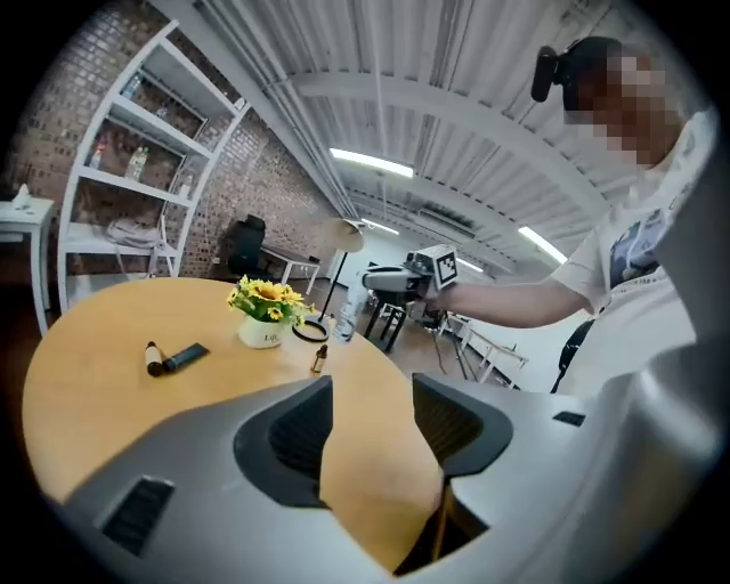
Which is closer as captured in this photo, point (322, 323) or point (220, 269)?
point (322, 323)

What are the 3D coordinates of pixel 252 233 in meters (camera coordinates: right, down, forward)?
(-1.600, -0.734, 2.057)

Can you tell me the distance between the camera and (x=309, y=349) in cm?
51.9

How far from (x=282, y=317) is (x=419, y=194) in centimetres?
306.2

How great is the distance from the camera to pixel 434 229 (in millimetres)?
3912

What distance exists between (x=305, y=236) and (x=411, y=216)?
2.622 meters

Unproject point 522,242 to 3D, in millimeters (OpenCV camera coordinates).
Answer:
(2867, -819, 2514)

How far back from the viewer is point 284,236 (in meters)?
3.262

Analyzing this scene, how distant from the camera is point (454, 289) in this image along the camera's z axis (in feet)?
1.174

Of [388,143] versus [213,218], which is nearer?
[213,218]

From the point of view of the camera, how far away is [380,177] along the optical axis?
2.771m

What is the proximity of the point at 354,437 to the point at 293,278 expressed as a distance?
448.2cm

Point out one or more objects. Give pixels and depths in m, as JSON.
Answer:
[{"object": "tiny dark dropper bottle", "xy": [319, 358], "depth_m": 0.419}]

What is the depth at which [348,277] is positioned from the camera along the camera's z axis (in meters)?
5.357

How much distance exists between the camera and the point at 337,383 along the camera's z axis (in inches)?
16.46

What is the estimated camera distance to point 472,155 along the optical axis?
1755mm

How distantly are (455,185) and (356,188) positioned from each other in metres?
2.736

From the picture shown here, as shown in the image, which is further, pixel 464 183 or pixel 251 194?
pixel 464 183
